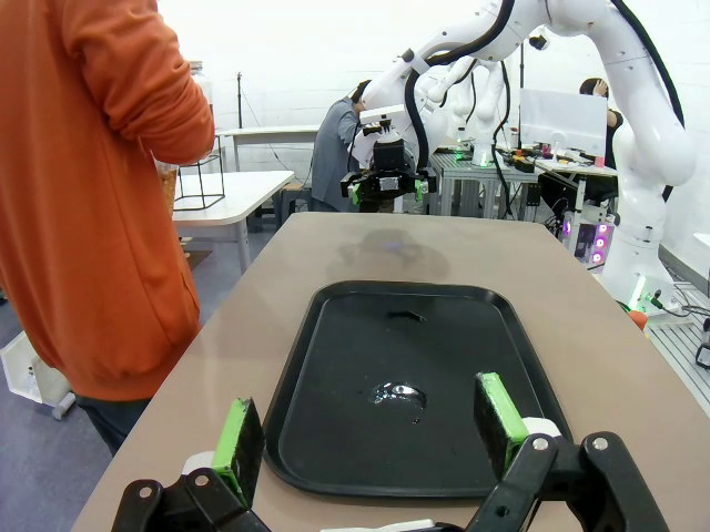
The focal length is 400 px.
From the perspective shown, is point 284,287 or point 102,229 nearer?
point 102,229

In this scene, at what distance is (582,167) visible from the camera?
2214 millimetres

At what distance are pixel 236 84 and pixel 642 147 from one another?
3.93m

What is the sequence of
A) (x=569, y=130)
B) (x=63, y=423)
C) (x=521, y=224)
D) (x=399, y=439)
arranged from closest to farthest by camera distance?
1. (x=399, y=439)
2. (x=521, y=224)
3. (x=63, y=423)
4. (x=569, y=130)

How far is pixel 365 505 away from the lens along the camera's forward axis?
26.7 centimetres

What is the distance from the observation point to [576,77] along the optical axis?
122.80 inches

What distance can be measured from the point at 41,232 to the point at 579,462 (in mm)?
489

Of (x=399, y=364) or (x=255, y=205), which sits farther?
(x=255, y=205)

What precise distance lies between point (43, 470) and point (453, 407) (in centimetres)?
155.0

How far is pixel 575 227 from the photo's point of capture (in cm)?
242.5

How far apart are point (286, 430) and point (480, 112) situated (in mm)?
2416

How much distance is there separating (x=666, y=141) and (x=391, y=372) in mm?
642

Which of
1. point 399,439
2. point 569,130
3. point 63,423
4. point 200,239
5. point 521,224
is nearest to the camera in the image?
point 399,439

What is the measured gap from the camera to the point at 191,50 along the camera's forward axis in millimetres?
3351

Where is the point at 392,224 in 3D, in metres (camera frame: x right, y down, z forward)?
(0.055, -0.133, 0.829)

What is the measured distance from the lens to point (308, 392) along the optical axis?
377 millimetres

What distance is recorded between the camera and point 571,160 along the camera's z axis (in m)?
2.33

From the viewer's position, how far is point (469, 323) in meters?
0.49

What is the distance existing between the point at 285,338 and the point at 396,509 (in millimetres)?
250

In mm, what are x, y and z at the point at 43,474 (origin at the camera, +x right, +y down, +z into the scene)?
(-1189, 692, 1003)

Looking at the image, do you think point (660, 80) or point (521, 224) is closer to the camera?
point (660, 80)

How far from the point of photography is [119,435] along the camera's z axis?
494 mm

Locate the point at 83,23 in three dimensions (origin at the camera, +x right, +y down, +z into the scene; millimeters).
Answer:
(-270, -253, 249)
